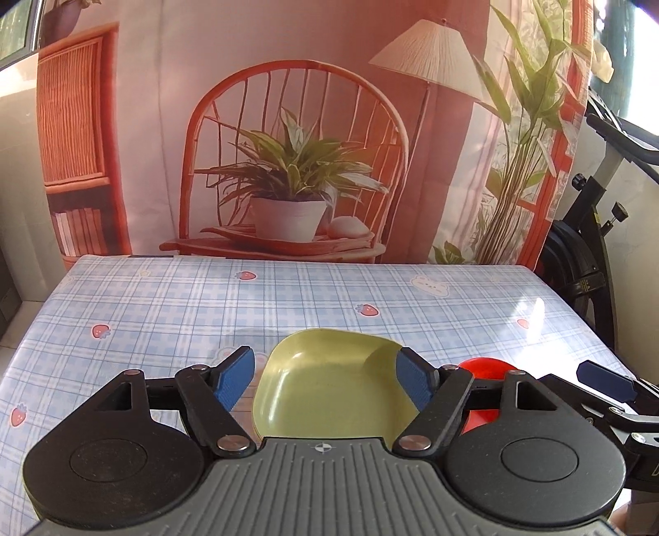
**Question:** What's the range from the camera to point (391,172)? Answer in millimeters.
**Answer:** around 555 mm

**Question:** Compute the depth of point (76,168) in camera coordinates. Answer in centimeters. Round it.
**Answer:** around 41 cm

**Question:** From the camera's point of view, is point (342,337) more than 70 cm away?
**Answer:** nope

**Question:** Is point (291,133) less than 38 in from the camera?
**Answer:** yep

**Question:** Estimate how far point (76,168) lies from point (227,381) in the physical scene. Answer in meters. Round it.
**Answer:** around 0.58 m

